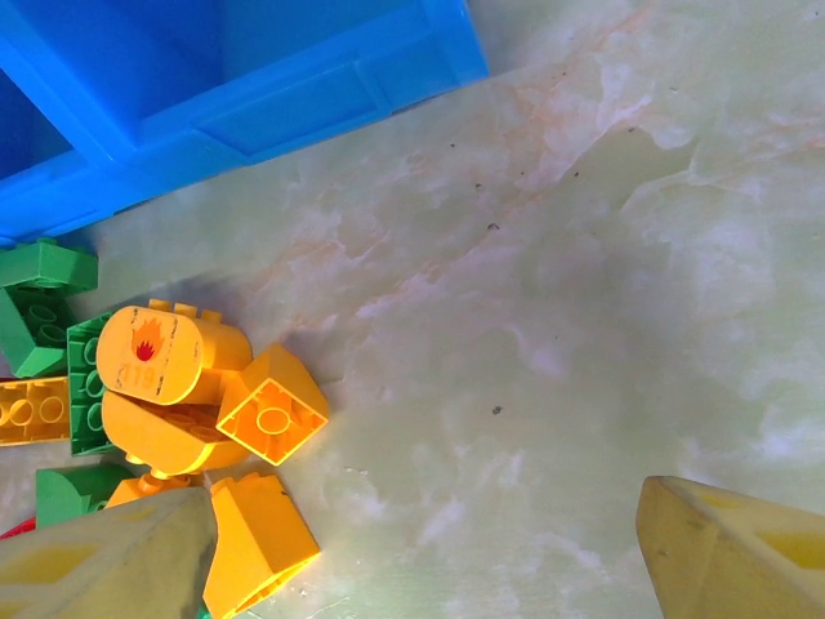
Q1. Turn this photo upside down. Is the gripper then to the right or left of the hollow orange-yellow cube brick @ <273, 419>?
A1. left

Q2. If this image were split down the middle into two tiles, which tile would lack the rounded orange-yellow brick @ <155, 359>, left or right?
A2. right

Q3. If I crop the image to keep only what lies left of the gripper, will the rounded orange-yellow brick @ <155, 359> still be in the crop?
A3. yes

